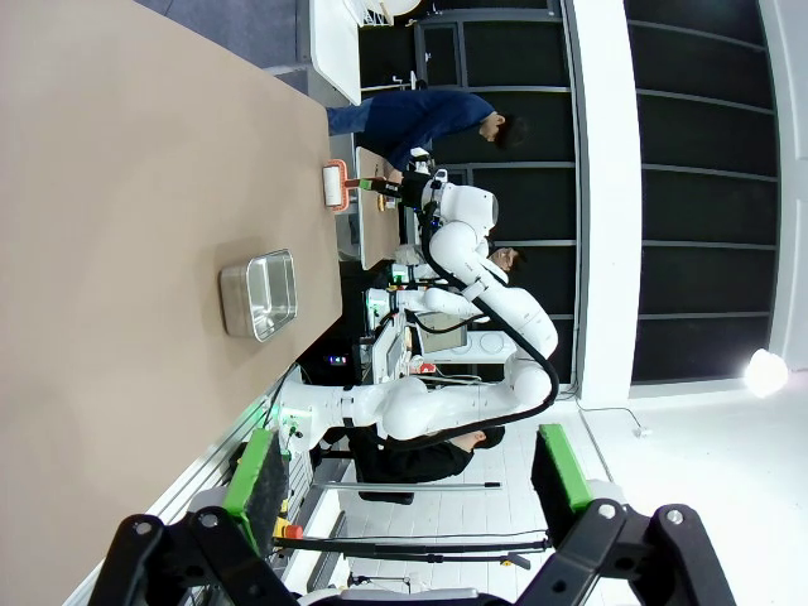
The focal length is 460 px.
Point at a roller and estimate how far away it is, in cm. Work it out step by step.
Pixel: (335, 171)
Edges: (334, 159), (336, 211)
Size in the image = √((336 − 334)² + (211 − 159)²) = 52 px
True size ≈ 13.8 cm
Depth = focal length × true size ÷ size in the image = 460 × 13.8 ÷ 52 = 122.1 cm
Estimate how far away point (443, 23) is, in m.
3.785
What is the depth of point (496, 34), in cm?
373.0
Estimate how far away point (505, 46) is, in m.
3.756
